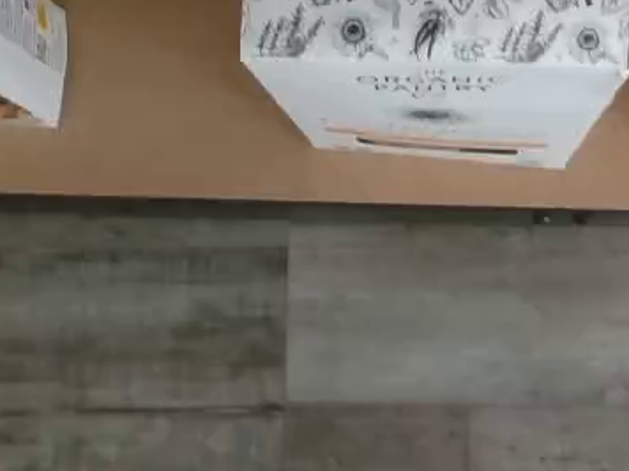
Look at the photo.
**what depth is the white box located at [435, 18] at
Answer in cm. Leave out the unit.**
31.7

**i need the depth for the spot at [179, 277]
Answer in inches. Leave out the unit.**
23.0

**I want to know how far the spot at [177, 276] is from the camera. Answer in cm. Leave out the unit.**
58.5

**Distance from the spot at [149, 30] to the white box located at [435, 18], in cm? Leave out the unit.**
23.7

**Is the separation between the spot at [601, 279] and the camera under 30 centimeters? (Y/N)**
N.

